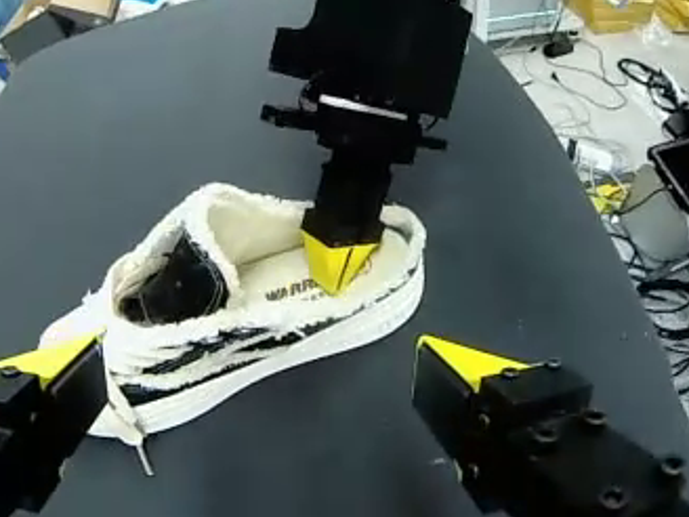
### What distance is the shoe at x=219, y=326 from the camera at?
I'd say 18.3 centimetres.

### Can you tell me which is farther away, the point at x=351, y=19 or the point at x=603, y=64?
The farther one is the point at x=603, y=64.

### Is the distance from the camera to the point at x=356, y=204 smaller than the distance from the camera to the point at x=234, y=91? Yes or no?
Yes

